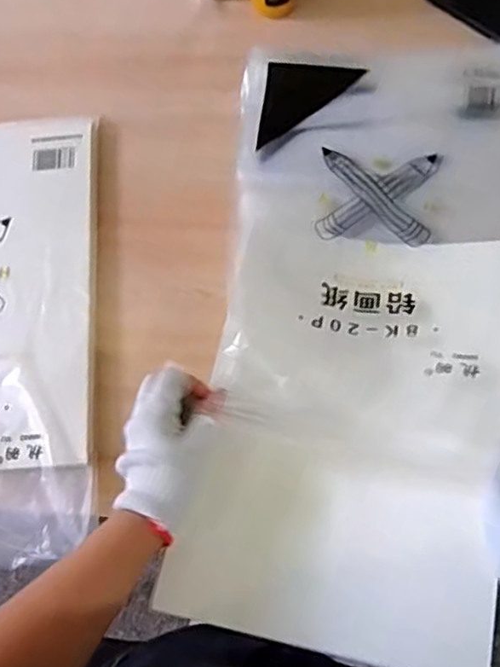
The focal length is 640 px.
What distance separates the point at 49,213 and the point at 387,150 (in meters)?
0.346

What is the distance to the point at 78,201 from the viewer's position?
674mm

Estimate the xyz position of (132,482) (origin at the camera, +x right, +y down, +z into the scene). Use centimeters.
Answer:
(-9.2, 11.8, 49.3)

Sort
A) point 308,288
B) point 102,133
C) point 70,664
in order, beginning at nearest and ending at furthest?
point 70,664 < point 308,288 < point 102,133

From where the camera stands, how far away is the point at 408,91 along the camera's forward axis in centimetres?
67.1

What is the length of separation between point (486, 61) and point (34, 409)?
56.5 centimetres

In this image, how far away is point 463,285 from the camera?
0.566 meters

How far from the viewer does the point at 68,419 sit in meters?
0.580

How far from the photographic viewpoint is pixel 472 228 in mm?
619

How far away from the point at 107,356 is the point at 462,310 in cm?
32.8

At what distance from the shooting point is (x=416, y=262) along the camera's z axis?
0.594 meters

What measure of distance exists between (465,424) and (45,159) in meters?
0.497

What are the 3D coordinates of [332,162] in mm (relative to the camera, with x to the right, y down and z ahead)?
(83, -167, 654)

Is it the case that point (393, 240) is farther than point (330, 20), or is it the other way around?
point (330, 20)

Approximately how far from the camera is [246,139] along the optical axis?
666 millimetres

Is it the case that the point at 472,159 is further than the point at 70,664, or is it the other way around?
the point at 472,159

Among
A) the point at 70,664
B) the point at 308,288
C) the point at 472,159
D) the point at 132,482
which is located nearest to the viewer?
the point at 70,664

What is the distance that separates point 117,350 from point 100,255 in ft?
0.343

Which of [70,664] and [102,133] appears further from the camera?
[102,133]

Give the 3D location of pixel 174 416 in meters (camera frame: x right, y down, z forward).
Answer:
(-0.060, 0.067, 0.503)

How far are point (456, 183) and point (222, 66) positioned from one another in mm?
303

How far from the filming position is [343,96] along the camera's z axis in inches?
26.58

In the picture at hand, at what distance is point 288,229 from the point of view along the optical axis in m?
0.616
